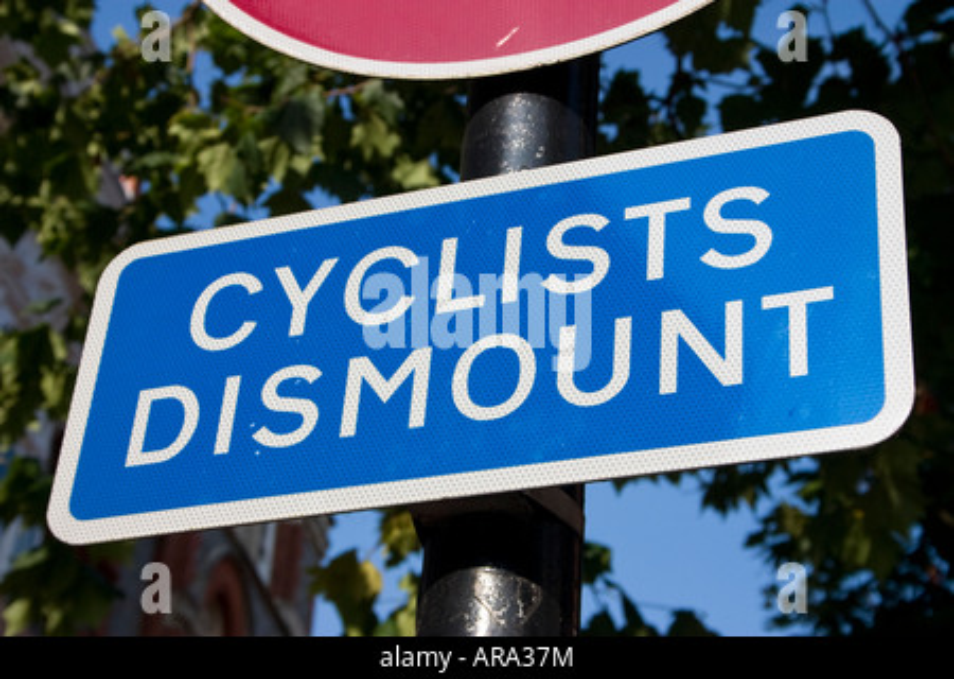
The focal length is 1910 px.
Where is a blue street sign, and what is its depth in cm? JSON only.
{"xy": [501, 336], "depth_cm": 102.6}
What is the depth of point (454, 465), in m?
0.990
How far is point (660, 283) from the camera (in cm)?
101.6
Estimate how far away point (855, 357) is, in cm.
96.1
